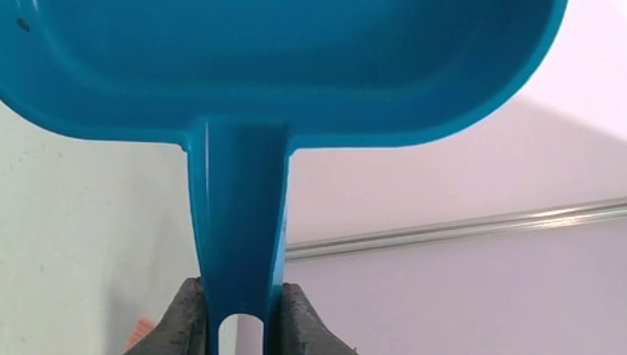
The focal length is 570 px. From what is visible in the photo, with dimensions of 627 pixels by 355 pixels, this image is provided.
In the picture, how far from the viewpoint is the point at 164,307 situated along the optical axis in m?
0.796

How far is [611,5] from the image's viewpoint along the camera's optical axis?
747 millimetres

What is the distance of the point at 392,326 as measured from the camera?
1.001m

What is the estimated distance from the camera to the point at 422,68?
13.6cm

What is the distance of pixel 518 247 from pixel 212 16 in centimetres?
97.1

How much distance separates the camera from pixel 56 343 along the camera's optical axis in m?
0.549

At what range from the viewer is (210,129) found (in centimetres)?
12.0

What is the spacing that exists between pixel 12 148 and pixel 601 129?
800mm

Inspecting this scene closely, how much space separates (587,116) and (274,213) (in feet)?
2.815

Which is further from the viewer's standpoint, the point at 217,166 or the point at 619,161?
the point at 619,161

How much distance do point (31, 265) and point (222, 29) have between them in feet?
1.609

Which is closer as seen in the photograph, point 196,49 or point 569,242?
point 196,49

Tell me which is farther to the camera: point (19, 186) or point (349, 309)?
point (349, 309)

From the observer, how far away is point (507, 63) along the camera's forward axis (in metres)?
0.122

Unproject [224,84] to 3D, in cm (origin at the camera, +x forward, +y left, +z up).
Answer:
(13.3, 2.1, 2.1)

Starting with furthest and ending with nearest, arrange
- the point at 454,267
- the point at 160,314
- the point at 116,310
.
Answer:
1. the point at 454,267
2. the point at 160,314
3. the point at 116,310

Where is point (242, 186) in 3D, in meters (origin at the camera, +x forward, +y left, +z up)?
(0.123, 0.015, -0.002)

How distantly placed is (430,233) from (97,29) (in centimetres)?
96.3

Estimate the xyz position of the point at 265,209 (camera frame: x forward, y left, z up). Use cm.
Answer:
(12.4, 1.1, -0.7)

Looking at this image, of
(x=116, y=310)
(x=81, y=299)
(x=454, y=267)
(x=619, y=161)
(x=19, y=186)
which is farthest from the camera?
(x=454, y=267)

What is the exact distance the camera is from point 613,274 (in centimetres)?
96.2

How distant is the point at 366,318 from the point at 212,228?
36.80 inches

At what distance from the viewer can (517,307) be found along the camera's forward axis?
3.176 feet
